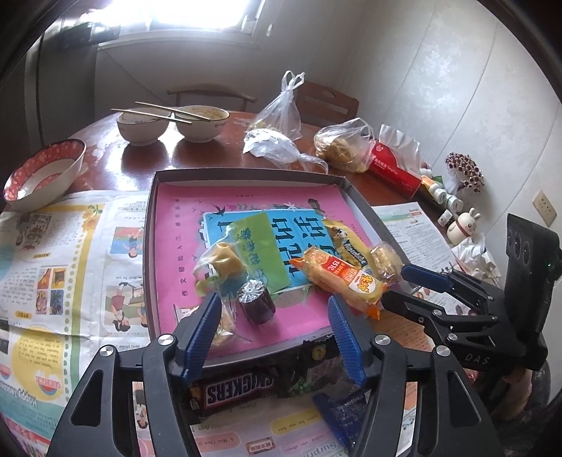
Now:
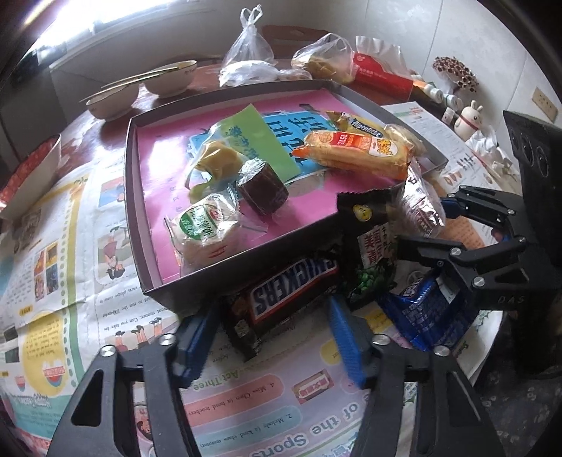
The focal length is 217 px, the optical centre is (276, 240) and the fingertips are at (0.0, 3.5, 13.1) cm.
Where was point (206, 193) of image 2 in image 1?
[209, 287]
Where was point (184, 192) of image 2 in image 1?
[191, 278]
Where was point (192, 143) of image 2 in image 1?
[205, 222]
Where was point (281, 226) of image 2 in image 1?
[263, 334]
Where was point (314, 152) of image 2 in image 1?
[306, 268]
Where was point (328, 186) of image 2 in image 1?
[310, 301]
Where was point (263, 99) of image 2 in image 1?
[278, 185]
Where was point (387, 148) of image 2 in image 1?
[366, 285]
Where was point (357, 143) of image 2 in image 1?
[344, 273]
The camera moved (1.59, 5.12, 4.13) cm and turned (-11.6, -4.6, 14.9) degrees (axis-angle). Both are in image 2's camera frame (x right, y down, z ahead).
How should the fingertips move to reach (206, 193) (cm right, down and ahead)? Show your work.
Match in image 1: (209, 287)
Lens distortion: too large to triangulate
Estimated depth ≈ 14.7 cm
Right of the camera ≈ -5.1 cm
Down from the camera ≈ -3.4 cm
From the fingertips = (right, down, depth) - fingertips = (-5.1, -3.4, 14.7) - (0.0, 3.5, 13.1) = (-5.1, -6.9, 1.6) cm
Between the fingers? no
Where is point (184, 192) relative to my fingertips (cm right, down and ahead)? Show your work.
Match in image 1: (191, 278)
Lens distortion: too large to triangulate
Estimated depth ≈ 16.0 cm
Right of the camera ≈ -7.4 cm
Down from the camera ≈ -3.9 cm
From the fingertips = (right, down, depth) - fingertips = (-7.4, -3.9, 16.0) - (0.0, 3.5, 13.1) = (-7.4, -7.4, 2.9) cm
Between the fingers? no
